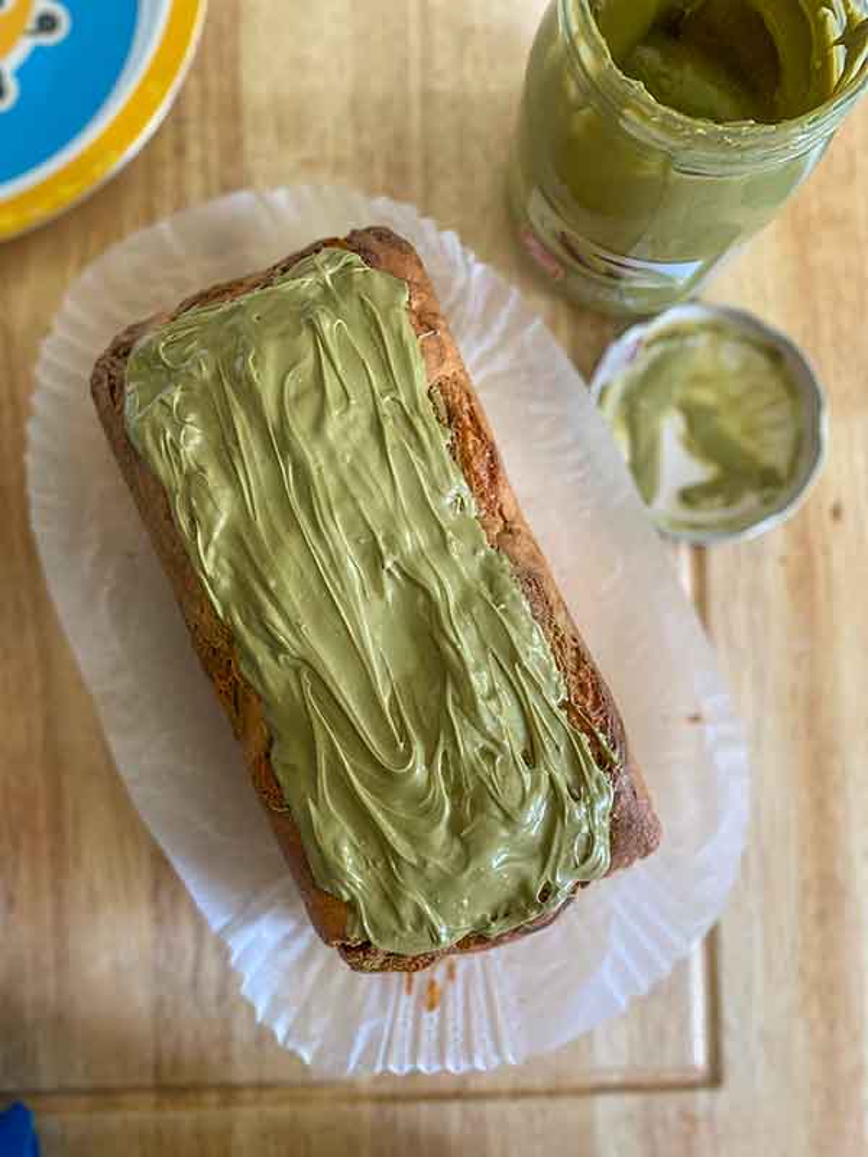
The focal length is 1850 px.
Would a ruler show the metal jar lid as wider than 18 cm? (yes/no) no
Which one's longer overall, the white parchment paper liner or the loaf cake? the white parchment paper liner
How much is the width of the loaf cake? 9.2 cm
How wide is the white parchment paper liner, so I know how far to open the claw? 17.2 cm
